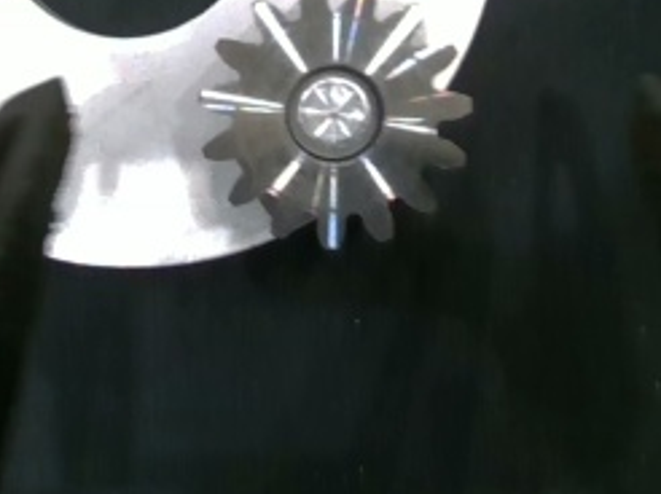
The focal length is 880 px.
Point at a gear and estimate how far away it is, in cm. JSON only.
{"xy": [339, 111], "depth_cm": 13.5}
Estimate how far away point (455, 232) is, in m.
0.172
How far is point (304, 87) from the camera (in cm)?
13.6
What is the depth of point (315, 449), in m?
0.177
